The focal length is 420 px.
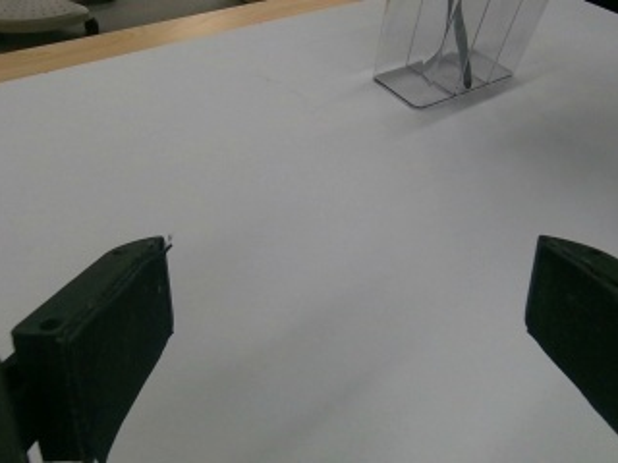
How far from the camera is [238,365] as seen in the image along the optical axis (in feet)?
0.616

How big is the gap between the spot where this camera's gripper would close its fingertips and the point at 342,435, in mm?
95

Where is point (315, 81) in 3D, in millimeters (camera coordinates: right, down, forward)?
(6, -127, 355)

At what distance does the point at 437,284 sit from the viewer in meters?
0.224

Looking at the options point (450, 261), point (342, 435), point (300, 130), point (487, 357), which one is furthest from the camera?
point (300, 130)

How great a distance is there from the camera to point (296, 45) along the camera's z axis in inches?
15.63

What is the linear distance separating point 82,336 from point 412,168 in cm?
25.3

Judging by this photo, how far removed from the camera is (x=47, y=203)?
24.6cm

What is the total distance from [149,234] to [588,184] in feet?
0.945

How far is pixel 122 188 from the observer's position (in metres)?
0.258

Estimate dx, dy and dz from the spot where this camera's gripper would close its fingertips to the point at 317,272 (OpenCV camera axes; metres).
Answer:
(-0.004, 0.015, 0.111)

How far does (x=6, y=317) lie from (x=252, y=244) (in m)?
0.123

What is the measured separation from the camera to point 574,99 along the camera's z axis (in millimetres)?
361

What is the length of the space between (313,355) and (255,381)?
0.028 meters

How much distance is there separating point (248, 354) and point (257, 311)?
0.074 feet

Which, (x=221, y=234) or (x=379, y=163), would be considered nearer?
(x=221, y=234)

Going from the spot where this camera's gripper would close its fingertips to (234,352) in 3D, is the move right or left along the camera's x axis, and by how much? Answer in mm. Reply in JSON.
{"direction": "left", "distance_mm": 43}

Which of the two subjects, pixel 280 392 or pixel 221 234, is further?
pixel 221 234

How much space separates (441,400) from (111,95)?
312 millimetres

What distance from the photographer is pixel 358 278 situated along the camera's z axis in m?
0.224

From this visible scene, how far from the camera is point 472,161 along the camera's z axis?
29.7 centimetres

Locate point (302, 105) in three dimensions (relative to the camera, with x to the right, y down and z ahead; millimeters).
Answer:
(-5, -100, 330)

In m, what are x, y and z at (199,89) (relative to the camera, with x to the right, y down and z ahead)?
(-0.088, -0.115, 0.337)

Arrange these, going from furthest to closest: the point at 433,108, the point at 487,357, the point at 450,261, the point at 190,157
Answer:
the point at 433,108 → the point at 190,157 → the point at 450,261 → the point at 487,357

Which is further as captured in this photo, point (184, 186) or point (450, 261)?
point (184, 186)

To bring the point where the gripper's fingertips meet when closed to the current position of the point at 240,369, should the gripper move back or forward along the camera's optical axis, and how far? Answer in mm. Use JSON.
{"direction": "forward", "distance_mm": 73}

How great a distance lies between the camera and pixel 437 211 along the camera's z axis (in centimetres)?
26.0
